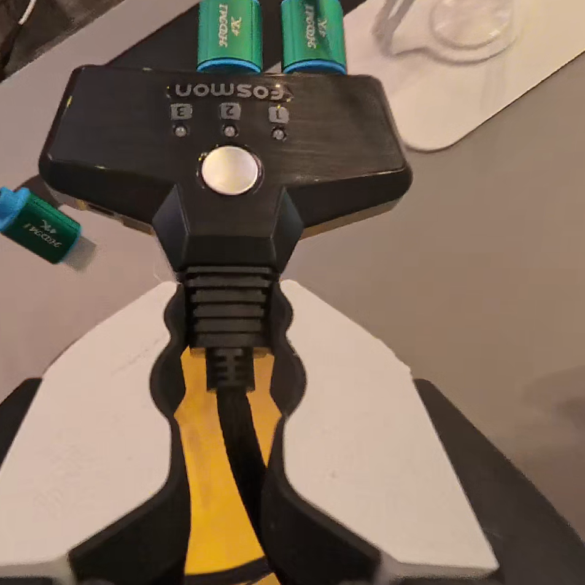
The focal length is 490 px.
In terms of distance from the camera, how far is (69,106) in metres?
0.13

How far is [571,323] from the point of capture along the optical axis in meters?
0.39

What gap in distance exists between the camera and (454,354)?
0.38 m

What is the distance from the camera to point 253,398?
37.2 cm

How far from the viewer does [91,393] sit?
0.08m

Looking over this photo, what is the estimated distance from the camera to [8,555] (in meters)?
0.06

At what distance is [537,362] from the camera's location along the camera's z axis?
378 millimetres

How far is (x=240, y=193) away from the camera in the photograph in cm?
12.9

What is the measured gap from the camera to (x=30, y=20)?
4.937 feet
